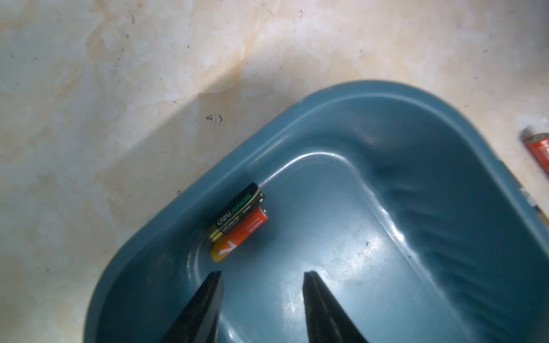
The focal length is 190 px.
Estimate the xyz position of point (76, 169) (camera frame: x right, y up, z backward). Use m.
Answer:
(-0.131, 0.001, -0.132)

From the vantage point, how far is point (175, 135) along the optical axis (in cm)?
13.1

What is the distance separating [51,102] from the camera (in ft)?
0.429

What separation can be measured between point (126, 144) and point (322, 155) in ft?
0.437

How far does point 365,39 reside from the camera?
0.426 ft

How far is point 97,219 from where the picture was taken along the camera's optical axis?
0.433ft

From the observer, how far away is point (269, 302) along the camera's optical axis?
12.9 centimetres

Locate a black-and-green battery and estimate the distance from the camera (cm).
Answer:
(235, 213), 11.9 cm

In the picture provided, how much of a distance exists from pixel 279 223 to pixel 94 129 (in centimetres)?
14.0

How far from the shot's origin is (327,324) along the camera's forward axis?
2.64 inches

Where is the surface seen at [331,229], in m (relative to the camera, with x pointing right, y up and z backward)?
(0.043, -0.037, -0.129)

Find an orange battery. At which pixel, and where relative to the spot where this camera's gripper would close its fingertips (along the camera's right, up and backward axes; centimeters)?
(239,234), offset (-1.8, 1.4, -2.4)

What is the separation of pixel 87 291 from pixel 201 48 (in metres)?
0.175

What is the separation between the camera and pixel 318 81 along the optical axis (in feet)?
0.428

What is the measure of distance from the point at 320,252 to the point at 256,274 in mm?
45

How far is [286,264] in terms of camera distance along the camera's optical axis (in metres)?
0.129
